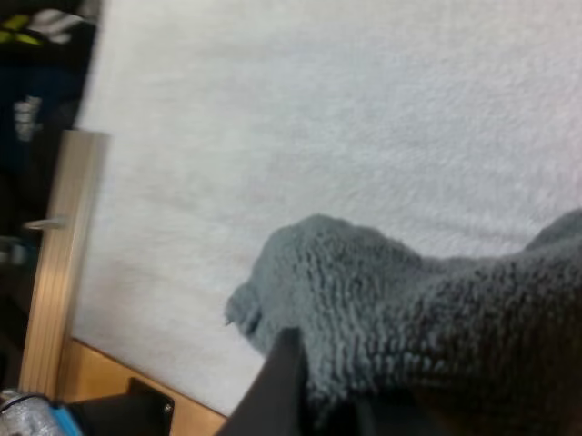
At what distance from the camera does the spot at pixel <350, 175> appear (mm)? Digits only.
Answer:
461
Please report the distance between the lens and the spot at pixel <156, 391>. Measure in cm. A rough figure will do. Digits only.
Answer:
59
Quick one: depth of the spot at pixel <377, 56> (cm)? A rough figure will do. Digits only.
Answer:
45
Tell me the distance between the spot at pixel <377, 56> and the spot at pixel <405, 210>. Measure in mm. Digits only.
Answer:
129
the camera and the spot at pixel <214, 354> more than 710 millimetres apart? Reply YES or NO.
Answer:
NO.
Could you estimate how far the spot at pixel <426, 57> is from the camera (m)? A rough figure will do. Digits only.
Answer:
0.42
